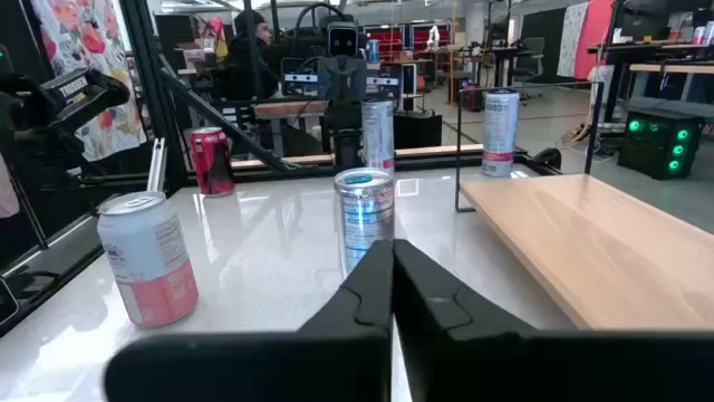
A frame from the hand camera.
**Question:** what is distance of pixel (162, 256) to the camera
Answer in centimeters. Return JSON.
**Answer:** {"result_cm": 32.7}

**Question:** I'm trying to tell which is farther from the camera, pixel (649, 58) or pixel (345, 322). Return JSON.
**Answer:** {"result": "pixel (649, 58)"}

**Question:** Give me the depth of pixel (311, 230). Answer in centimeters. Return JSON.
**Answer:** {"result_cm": 53.1}

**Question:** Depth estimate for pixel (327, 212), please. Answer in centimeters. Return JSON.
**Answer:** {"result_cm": 58.9}

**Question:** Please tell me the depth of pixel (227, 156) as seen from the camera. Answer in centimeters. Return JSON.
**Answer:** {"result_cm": 68.0}

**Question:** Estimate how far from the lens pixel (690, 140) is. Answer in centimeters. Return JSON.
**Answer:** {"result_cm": 284.2}

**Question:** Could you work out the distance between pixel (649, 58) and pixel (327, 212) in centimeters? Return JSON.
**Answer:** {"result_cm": 425.1}

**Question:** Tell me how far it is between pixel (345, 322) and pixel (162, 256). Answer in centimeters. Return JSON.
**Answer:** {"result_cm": 31.9}

